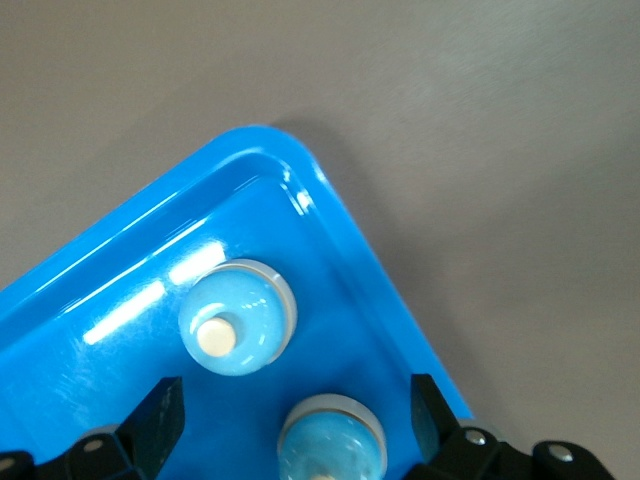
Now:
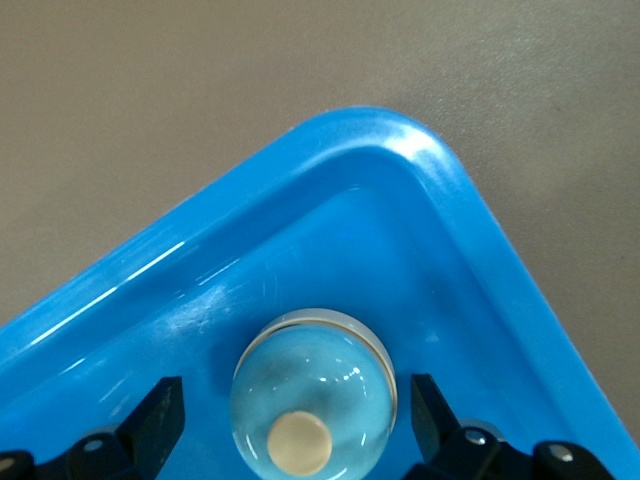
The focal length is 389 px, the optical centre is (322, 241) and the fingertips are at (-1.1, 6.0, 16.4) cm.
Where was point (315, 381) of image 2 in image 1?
[232, 304]
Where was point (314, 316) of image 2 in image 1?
[242, 263]
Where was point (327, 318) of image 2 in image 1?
[250, 266]
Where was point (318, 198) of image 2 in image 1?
[239, 184]
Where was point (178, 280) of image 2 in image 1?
[152, 235]
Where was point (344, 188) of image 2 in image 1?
[255, 178]
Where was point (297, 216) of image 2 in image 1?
[227, 196]
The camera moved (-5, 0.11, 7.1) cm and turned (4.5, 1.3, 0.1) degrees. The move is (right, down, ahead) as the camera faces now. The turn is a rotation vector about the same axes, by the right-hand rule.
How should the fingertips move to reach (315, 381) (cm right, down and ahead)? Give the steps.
Same point in image 1: (232, 304)
Lens distortion: small
With the camera's turn undone = (232, 304) rotated by (-4.5, -1.3, -0.1) degrees = (221, 336)
Shift in x = 221 − 315 = -94 px
Pixels from centre = 221 − 322 = -101 px
Depth = (focal length × move right − pixels from centre × move ahead) / shift = (389 × (-5) − (-101) × 7.1) / (-94) = (-1945 − (-717.1)) / (-94) = -1227.9 / (-94) = 13.1 cm
Right of the camera = (x − centre x) × depth / focal length = (315 − 322) × 13.1 / 389 = -0.2 cm
Down from the camera = (y − centre y) × depth / focal length = (381 − 241) × 13.1 / 389 = 4.7 cm
From the fingertips = (right, down, depth) − fingertips = (-0.2, 4.7, 13.1) − (-1.1, 6.0, 16.4) = (0.9, -1.3, -3.3) cm
Between the fingers? maybe
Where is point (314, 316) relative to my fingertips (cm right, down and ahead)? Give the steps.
Same point in image 1: (242, 263)
Lens distortion: small
With the camera's turn undone = (242, 263) rotated by (-4.5, -1.3, -0.1) degrees = (232, 294)
Shift in x = 232 − 314 = -82 px
Pixels from centre = 232 − 322 = -90 px
Depth = (focal length × move right − pixels from centre × move ahead) / shift = (389 × (-5) − (-90) × 7.1) / (-82) = (-1945 − (-639)) / (-82) = -1306 / (-82) = 15.9 cm
Right of the camera = (x − centre x) × depth / focal length = (314 − 322) × 15.9 / 389 = -0.3 cm
Down from the camera = (y − centre y) × depth / focal length = (316 − 241) × 15.9 / 389 = 3.1 cm
From the fingertips = (right, down, depth) − fingertips = (-0.3, 3.1, 15.9) − (-1.1, 6.0, 16.4) = (0.8, -2.9, -0.5) cm
Between the fingers? no
